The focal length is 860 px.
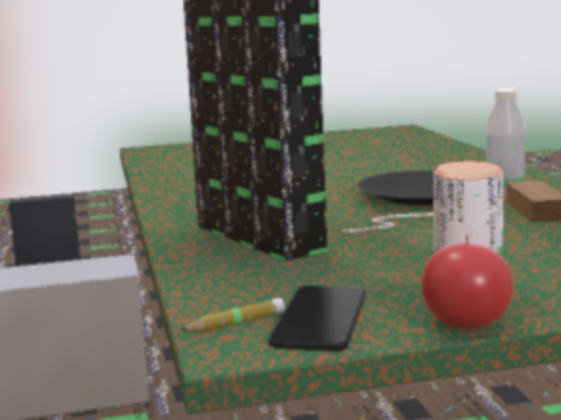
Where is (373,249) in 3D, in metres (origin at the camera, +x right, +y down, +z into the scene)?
(0.108, 0.045, 1.007)

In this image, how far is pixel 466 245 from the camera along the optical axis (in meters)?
0.76

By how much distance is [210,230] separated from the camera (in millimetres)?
1108

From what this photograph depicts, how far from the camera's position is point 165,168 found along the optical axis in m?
1.53

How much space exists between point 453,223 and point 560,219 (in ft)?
1.05

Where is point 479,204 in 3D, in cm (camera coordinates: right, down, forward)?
(18.7, -0.5, 81.4)

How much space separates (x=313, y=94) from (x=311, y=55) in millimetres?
43

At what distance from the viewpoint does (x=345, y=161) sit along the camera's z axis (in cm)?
152.1

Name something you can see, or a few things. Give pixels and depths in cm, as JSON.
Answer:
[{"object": "bottle", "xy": [505, 137], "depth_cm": 119.5}, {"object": "block", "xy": [537, 202], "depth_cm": 108.1}, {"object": "phone", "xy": [318, 320], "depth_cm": 77.7}]

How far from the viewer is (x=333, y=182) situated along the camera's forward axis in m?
1.36

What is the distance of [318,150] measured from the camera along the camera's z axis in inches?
38.27

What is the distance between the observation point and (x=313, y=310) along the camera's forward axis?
80.0cm

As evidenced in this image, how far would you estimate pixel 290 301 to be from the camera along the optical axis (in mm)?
827
